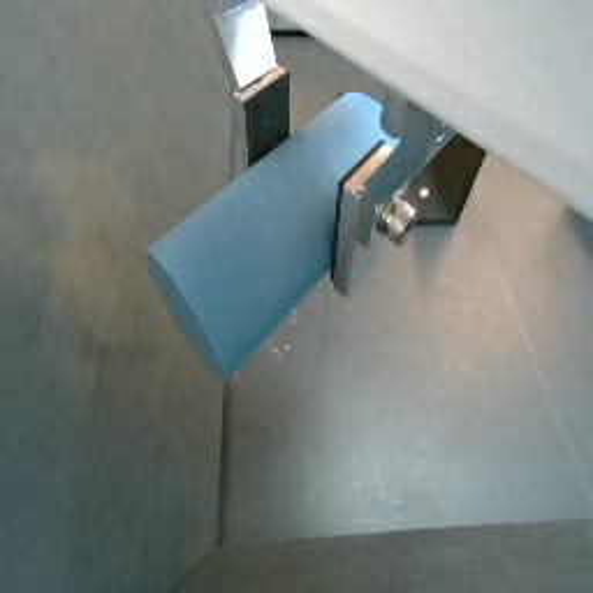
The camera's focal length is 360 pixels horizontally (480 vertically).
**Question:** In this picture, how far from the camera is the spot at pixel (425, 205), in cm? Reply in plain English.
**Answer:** In this image, the depth of the spot at pixel (425, 205) is roughly 35.9 centimetres.

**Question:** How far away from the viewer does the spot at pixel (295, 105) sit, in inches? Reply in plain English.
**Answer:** In this image, the depth of the spot at pixel (295, 105) is roughly 17.4 inches.

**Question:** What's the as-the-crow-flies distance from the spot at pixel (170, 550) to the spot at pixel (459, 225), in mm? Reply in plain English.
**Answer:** Going straight from the spot at pixel (170, 550) to the spot at pixel (459, 225) covers 325 millimetres.

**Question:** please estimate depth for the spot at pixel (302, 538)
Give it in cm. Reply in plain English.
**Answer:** The camera sees the spot at pixel (302, 538) at a depth of 22.6 centimetres.

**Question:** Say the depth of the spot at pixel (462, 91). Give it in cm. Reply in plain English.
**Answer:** The camera is separated from the spot at pixel (462, 91) by 6.4 centimetres.

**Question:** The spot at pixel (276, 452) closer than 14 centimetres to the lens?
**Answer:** nope

